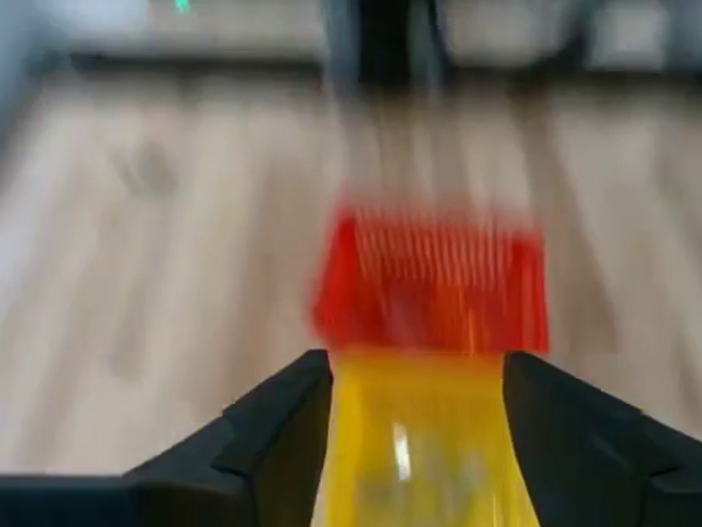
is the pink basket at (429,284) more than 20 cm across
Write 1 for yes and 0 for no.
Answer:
0
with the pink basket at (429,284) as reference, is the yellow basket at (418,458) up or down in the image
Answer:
down
